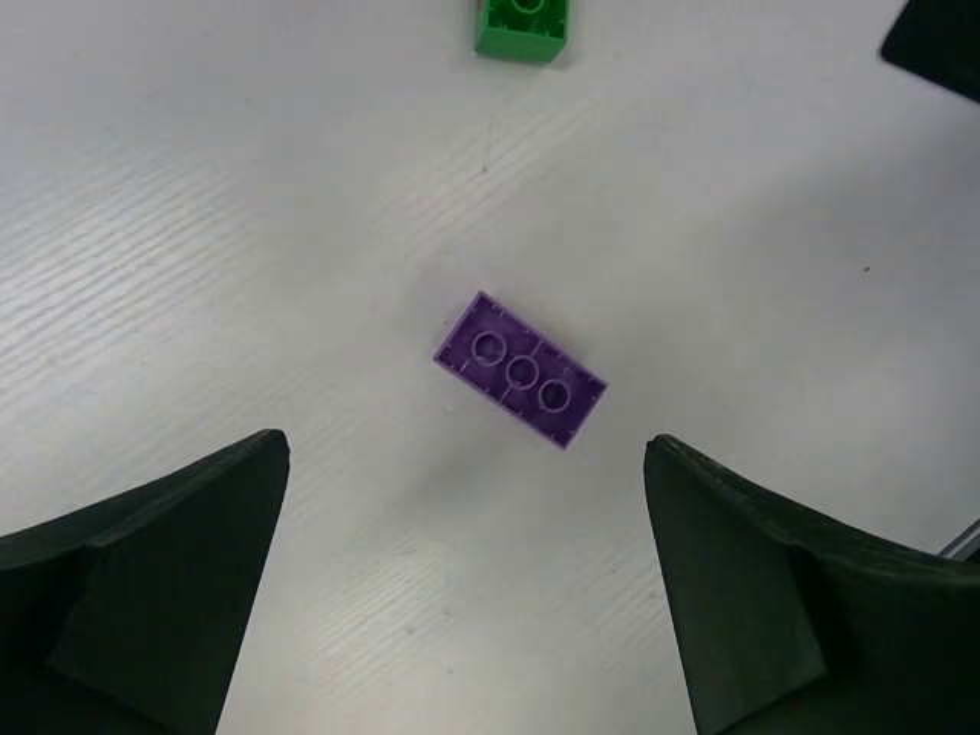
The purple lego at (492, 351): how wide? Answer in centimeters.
Approximately 3.0 centimeters.
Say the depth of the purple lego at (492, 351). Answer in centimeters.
Approximately 22.7 centimeters.
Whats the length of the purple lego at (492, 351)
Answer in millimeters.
Approximately 62 millimeters.
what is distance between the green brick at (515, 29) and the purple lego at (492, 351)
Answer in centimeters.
Approximately 12.0 centimeters.
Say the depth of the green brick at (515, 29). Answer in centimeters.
Approximately 22.0 centimeters.
